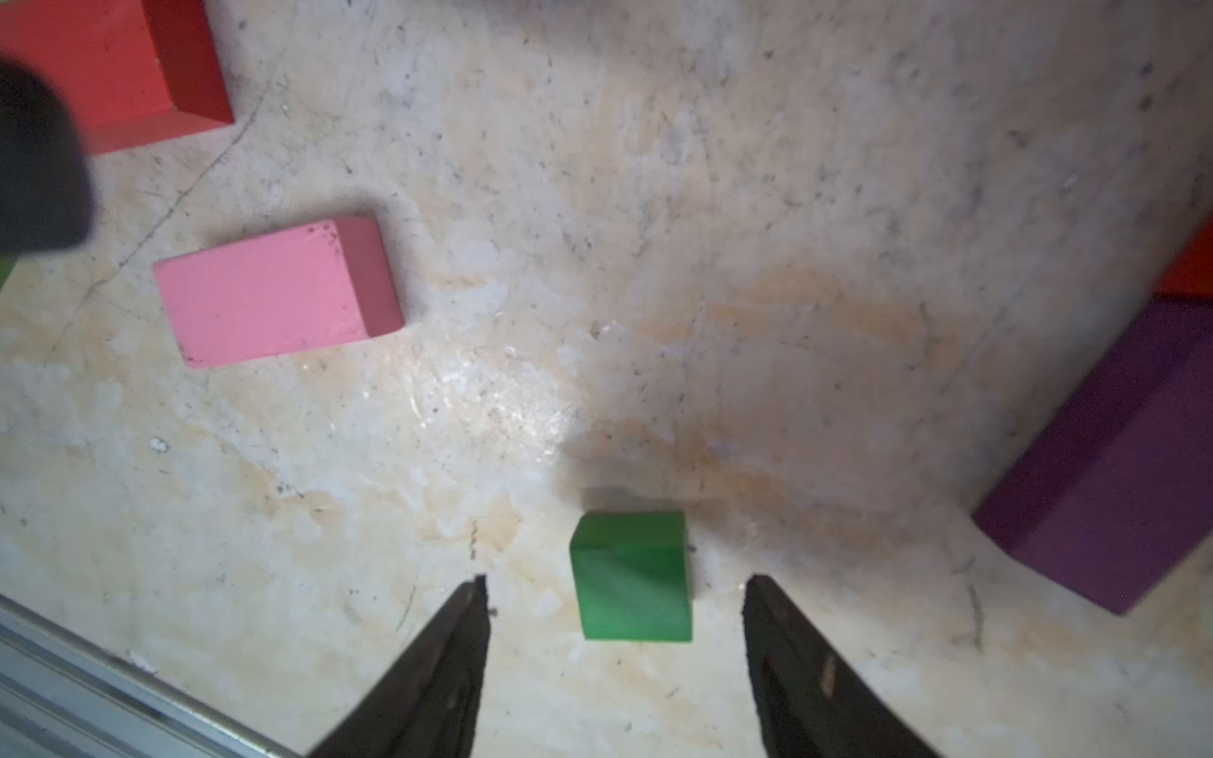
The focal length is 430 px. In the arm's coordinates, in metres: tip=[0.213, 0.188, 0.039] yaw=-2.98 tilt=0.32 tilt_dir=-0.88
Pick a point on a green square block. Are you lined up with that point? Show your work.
Green square block: at (625, 548)
Where the gripper would land: (623, 561)
Offset right in the picture ≈ 0.000 m
Offset up in the picture ≈ 0.003 m
Picture right, in the arm's axes = (cos(yaw), sin(yaw)) = (cos(-2.98), sin(-2.98)) = (-0.987, -0.161)
Picture up, in the arm's axes = (-sin(yaw), cos(yaw)) = (0.161, -0.987)
Move = offset right * picture right + offset up * picture up = 0.000 * (-0.987, -0.161) + 0.003 * (0.161, -0.987) = (0.000, -0.003) m
Target = tip + move = (0.213, 0.188) + (0.000, -0.003) = (0.213, 0.185) m
Length of the move = sqrt(0.000^2 + (-0.003)^2) = 0.003 m
Lined up (within 0.02 m)? 0.003 < 0.02, so yes
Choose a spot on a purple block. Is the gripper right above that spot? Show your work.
Purple block: at (1097, 509)
Where the gripper would land: (623, 561)
Offset right in the picture ≈ 0.105 m
Offset up in the picture ≈ 0.022 m
Picture right, in the arm's axes = (cos(yaw), sin(yaw)) = (cos(-2.98), sin(-2.98)) = (-0.987, -0.161)
Picture up, in the arm's axes = (-sin(yaw), cos(yaw)) = (0.161, -0.987)
Move = offset right * picture right + offset up * picture up = 0.105 * (-0.987, -0.161) + 0.022 * (0.161, -0.987) = (-0.100, -0.039) m
Target = tip + move = (0.213, 0.188) + (-0.100, -0.039) = (0.113, 0.149) m
Length of the move = sqrt((-0.100)^2 + (-0.039)^2) = 0.107 m
Lined up (within 0.02 m)? 0.107 >= 0.02, so no
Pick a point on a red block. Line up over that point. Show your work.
Red block: at (124, 56)
Where the gripper would land: (623, 561)
Offset right in the picture ≈ -0.123 m
Offset up in the picture ≈ 0.118 m
Picture right, in the arm's axes = (cos(yaw), sin(yaw)) = (cos(-2.98), sin(-2.98)) = (-0.987, -0.161)
Picture up, in the arm's axes = (-sin(yaw), cos(yaw)) = (0.161, -0.987)
Move = offset right * picture right + offset up * picture up = -0.123 * (-0.987, -0.161) + 0.118 * (0.161, -0.987) = (0.140, -0.097) m
Target = tip + move = (0.213, 0.188) + (0.140, -0.097) = (0.353, 0.091) m
Length of the move = sqrt(0.140^2 + (-0.097)^2) = 0.170 m
Already lined up (within 0.02 m)? 0.170 >= 0.02, so no
